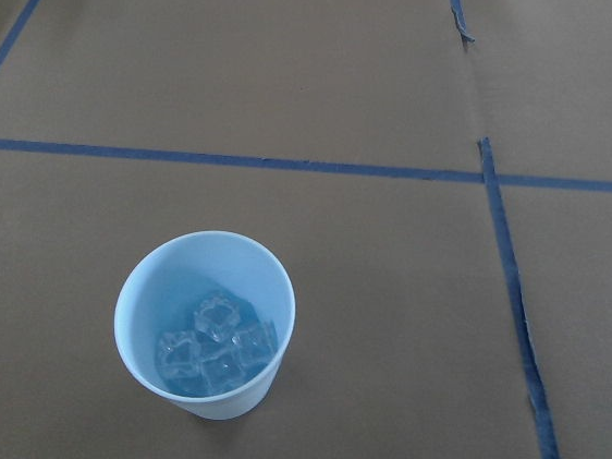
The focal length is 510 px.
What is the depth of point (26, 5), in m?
0.476
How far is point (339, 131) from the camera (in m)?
0.387
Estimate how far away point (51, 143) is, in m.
0.371
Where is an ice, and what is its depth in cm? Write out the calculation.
Position in the image: (218, 316)
Edge pixels: (199, 306), (234, 328)
Apparent size = √((234 − 199)² + (328 − 306)²) = 41 px
Physical size ≈ 2.2 cm
Distance = focal length × physical size / apparent size = 510 × 2.2 / 41 = 27.4 cm
